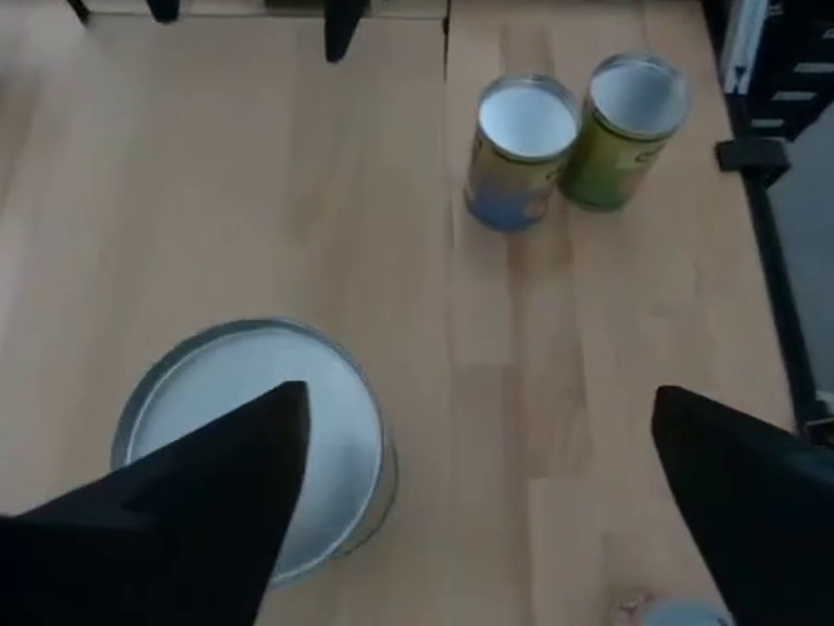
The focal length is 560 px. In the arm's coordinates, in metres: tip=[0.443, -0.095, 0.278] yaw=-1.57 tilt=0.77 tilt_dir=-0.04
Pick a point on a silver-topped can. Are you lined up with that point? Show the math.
Silver-topped can: pixel (339, 435)
Where the gripper would land if it went straight down: (456, 498)
Offset right in the picture ≈ -0.036 m
Offset up in the picture ≈ 0.005 m
Picture right, in the arm's axes = (cos(yaw), sin(yaw)) = (cos(-1.57), sin(-1.57)) = (0.001, -1.000)
Picture up, in the arm's axes = (-sin(yaw), cos(yaw)) = (1.000, 0.001)
Move = offset right × picture right + offset up × picture up = -0.036 × (0.001, -1.000) + 0.005 × (1.000, 0.001) = (0.005, 0.036) m
Target = tip + move = (0.443, -0.095) + (0.005, 0.036) = (0.448, -0.059) m
Distance to move = √(0.005² + 0.036²) = 0.036 m
Lined up (within 0.02 m)? 0.036 ≥ 0.02, so no
